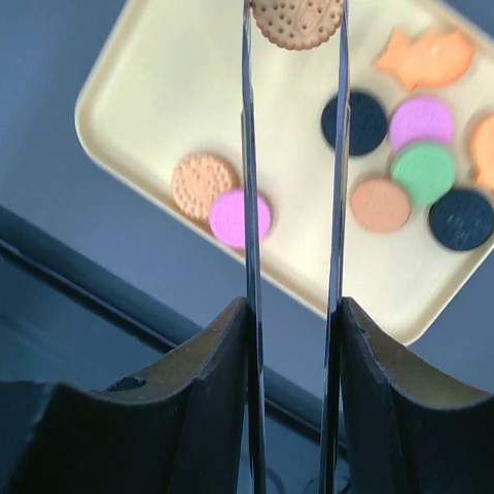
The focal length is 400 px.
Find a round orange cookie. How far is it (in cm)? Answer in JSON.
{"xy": [204, 175], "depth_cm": 29.3}
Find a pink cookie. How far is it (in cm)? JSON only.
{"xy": [423, 118], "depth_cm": 27.7}
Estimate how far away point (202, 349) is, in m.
0.09
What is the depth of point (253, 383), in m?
0.13
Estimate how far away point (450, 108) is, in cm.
28.0
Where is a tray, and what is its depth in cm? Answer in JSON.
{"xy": [160, 100], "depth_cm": 29.4}
